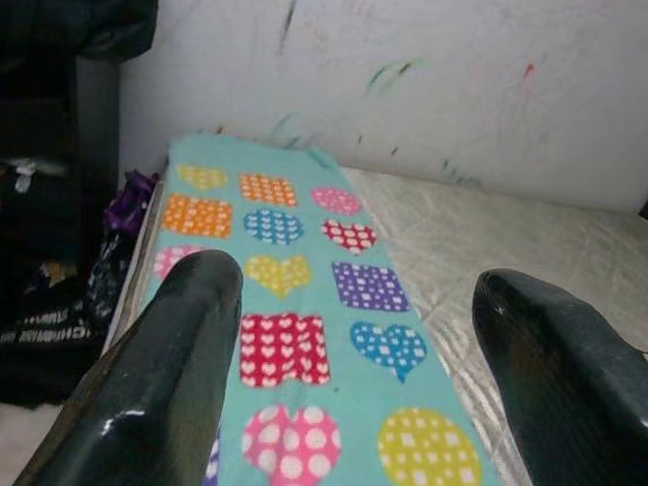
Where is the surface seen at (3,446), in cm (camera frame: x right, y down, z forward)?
(-59.0, 37.5, 83.5)

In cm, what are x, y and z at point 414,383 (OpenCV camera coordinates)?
(13.0, 20.1, 64.5)

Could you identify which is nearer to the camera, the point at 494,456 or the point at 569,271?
the point at 494,456

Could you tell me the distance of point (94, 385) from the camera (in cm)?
6.0

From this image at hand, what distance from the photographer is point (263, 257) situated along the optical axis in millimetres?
818

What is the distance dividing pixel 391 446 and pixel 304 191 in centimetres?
67.6

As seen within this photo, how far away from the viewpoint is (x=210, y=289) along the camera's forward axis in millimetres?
83

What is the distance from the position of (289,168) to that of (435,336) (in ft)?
2.036

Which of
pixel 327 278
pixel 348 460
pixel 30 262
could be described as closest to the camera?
pixel 348 460

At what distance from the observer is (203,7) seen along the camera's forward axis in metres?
1.102

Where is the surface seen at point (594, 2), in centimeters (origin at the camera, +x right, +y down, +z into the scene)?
(75.4, -67.0, 126.6)

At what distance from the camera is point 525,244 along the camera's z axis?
1187 mm

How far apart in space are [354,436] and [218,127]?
3.133 ft

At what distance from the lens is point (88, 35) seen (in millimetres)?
766

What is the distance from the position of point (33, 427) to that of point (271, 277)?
22.28 inches

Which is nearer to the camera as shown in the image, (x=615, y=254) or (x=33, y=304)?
(x=33, y=304)

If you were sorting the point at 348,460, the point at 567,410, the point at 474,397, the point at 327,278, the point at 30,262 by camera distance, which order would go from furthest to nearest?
the point at 30,262 > the point at 327,278 > the point at 474,397 > the point at 348,460 > the point at 567,410

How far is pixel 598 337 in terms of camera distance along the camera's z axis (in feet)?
0.223

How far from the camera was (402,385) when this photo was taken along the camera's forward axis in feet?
2.081

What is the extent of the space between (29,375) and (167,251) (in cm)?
41.5

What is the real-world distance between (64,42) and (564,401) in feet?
2.973

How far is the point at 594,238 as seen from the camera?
135.6 cm

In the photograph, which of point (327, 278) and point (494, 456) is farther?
point (327, 278)
